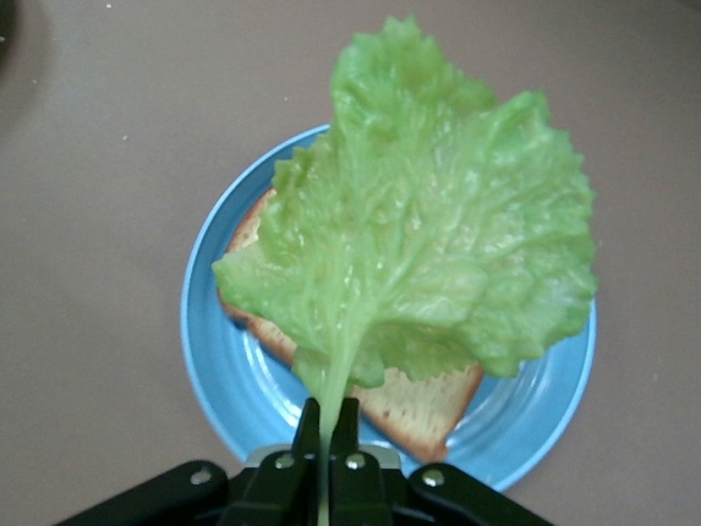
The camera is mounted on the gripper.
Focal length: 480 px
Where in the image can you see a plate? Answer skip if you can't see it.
(x=215, y=327)

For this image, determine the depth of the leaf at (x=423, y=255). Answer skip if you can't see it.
~144 millimeters

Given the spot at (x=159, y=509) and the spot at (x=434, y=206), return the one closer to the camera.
the spot at (x=159, y=509)

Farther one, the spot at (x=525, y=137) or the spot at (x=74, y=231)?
the spot at (x=74, y=231)

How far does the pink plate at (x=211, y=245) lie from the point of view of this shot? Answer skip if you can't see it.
skip

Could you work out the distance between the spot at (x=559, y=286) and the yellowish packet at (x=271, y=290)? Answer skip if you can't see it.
skip

